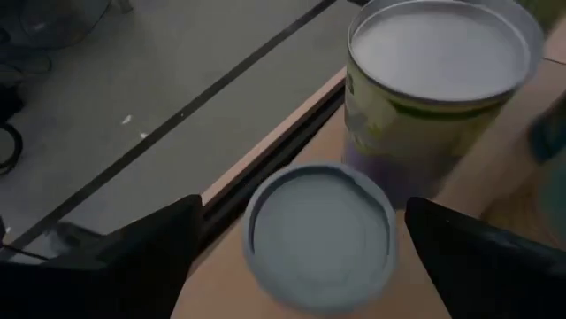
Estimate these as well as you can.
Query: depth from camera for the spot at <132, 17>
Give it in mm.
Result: 2085mm
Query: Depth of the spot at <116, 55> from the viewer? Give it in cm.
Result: 187.3cm
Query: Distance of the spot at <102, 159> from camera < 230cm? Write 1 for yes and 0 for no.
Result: 1
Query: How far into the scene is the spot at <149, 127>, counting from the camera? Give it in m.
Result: 1.493m
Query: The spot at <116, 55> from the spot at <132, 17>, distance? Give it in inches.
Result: 16.5in
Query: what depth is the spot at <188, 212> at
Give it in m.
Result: 0.091m
